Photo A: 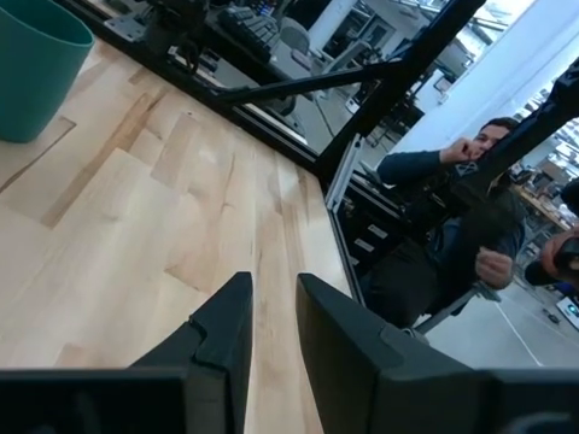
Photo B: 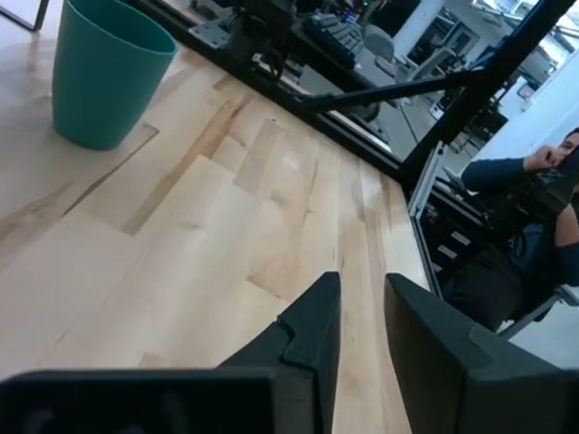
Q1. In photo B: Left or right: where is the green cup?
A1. left

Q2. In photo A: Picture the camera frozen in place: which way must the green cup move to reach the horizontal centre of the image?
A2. right

